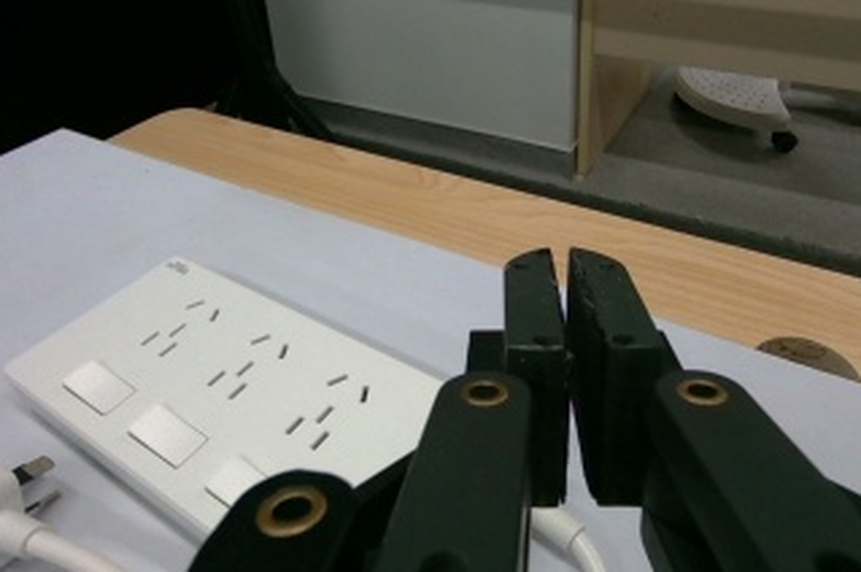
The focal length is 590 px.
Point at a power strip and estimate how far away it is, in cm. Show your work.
Location: (214, 392)
Edge pixels: (162, 509), (263, 297)
Apparent span = sqrt((263 - 162)^2 + (509 - 297)^2) = 235 px
Actual span ≈ 9.5 cm
Distance from the camera = focal length * actual span / apparent span = 590 * 9.5 / 235 = 23.9 cm
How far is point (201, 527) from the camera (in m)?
0.185
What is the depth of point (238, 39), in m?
1.175
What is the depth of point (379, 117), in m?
1.668
